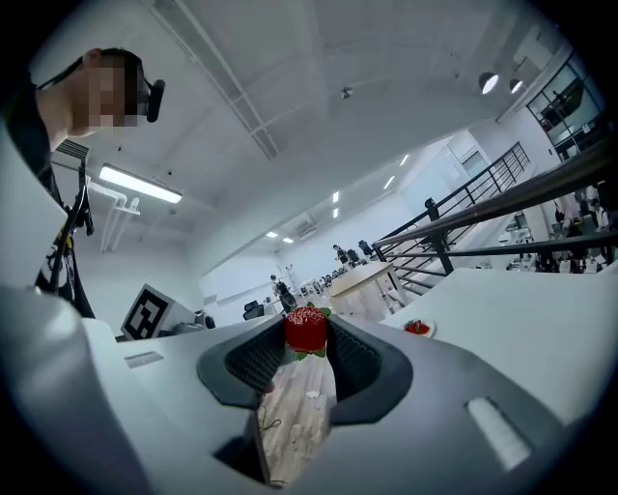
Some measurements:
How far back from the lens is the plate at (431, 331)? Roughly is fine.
Around 0.35 m.
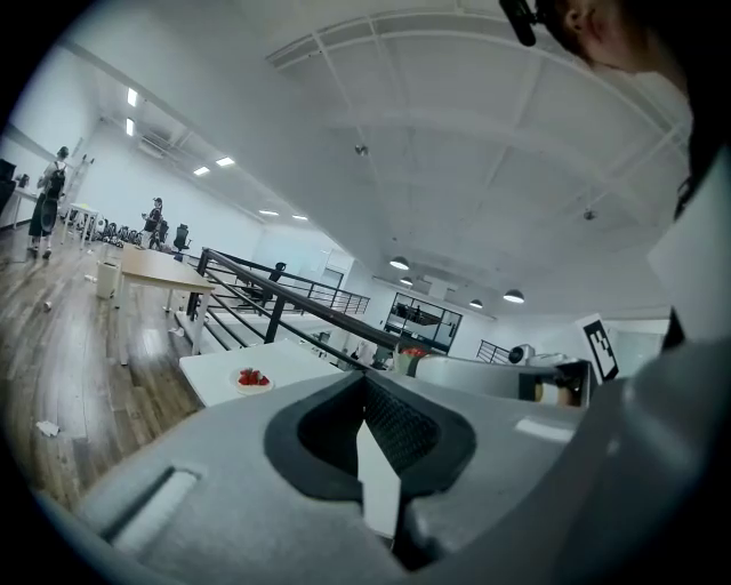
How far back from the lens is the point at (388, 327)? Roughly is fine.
Around 7.68 m.
